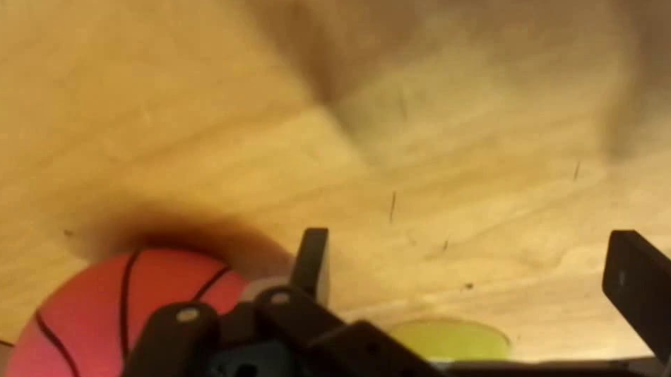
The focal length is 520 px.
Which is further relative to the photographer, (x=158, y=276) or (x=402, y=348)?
(x=158, y=276)

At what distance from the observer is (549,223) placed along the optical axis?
21.7 centimetres

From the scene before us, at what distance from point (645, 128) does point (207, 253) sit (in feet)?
0.698

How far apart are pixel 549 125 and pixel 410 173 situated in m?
0.055

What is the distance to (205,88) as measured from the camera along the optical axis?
17.5 centimetres

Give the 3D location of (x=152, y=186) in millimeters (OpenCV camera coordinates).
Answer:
(-79, -1, 231)

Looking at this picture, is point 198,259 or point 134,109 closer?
point 134,109

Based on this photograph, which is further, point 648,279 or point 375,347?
point 648,279

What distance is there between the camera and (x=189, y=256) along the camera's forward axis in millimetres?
258

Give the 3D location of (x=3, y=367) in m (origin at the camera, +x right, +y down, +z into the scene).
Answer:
(-0.285, 0.154, 0.472)

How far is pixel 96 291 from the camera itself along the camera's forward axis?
231 millimetres

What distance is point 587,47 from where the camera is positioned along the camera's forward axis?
0.460 feet

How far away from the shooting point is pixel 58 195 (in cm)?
24.8

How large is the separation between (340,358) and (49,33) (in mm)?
138

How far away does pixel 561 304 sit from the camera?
0.934ft

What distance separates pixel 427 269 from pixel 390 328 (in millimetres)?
95

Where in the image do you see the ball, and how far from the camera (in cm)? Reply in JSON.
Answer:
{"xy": [87, 335], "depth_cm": 21.9}

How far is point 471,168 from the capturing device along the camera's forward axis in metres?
0.192
